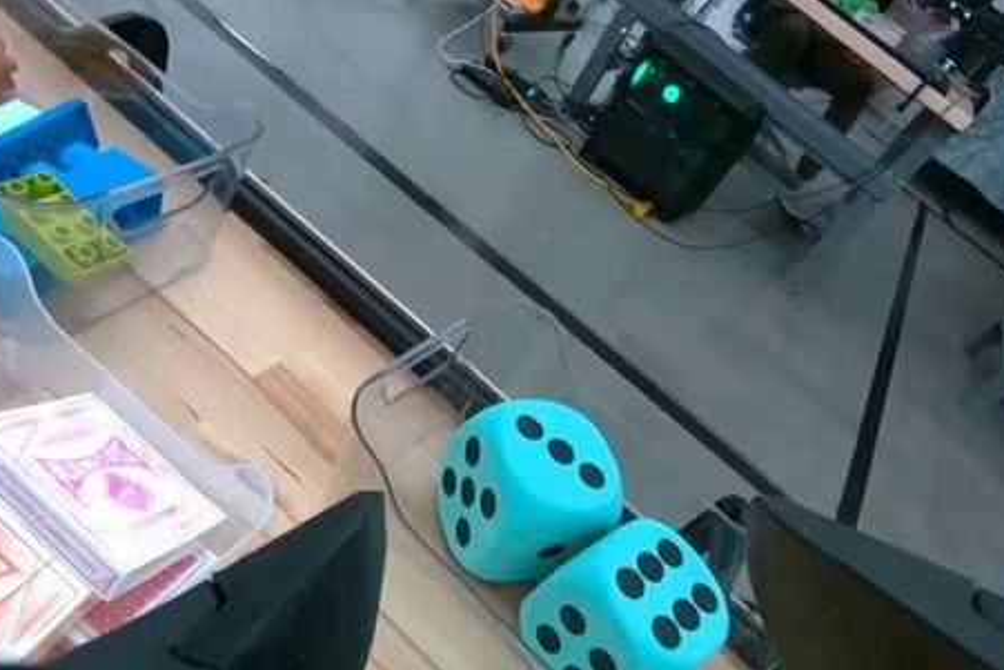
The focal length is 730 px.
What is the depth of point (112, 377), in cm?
40.2
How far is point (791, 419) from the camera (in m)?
2.381
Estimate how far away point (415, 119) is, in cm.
251.2
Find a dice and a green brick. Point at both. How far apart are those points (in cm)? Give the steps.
Dice: pixel (528, 488), depth: about 37.6 cm
Green brick: pixel (79, 248), depth: about 38.2 cm
Difference across the image: about 26.9 cm
Depth difference = 38.2 - 37.6 = 0.6 cm
Distance = sqrt(difference across the image^2 + depth difference^2) = sqrt(26.9^2 + 0.6^2) = 26.9 cm
